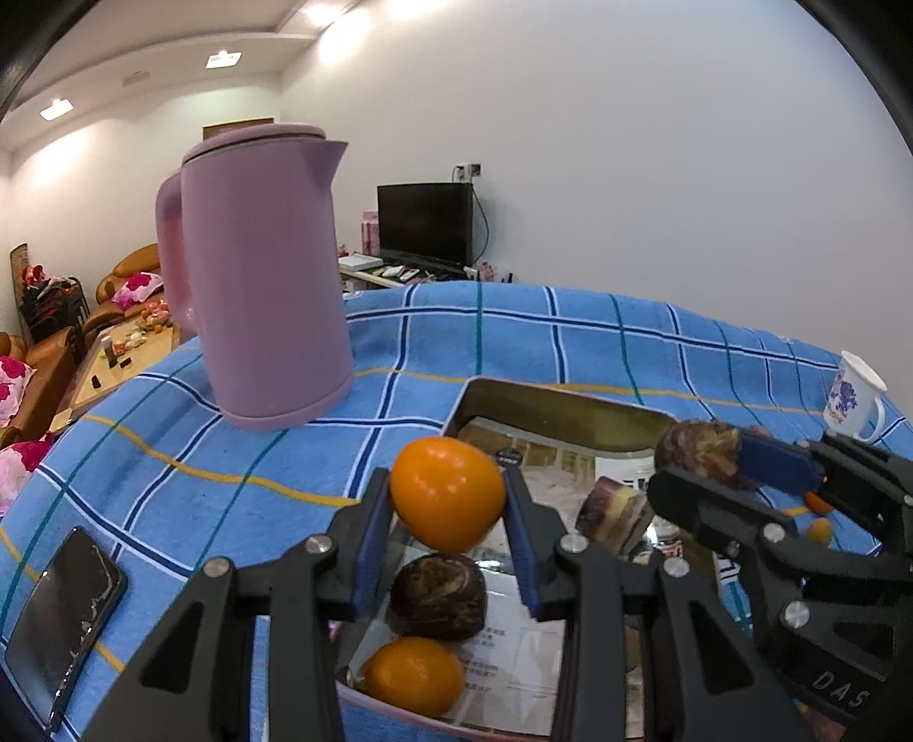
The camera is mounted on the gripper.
Q1. If you trim the photo inward from its right edge, which gets cut off first, the pink kettle at pixel (245, 225) or the dark brown fruit at pixel (439, 599)?
A1. the dark brown fruit

Q2. If the pink kettle at pixel (245, 225) were nudged slightly to the right from the camera's view, would the pink kettle at pixel (245, 225) and the tangerine at pixel (448, 493) end up further apart or closer together?
A2. closer together

Q3. Were the photo printed and hung upside down on a wall, which of the pink kettle at pixel (245, 225) or the tangerine at pixel (448, 493) would be seen nearer the ceiling?
A3. the tangerine

Q4. When rendering a z-buffer whose values increase with distance from the camera, which has the smaller value, the tangerine at pixel (448, 493) or the pink kettle at pixel (245, 225)?
A4. the tangerine

Q5. To touch the dark brown fruit at pixel (439, 599), would the camera have to travel farther than the pink kettle at pixel (245, 225) is from it?
A5. no

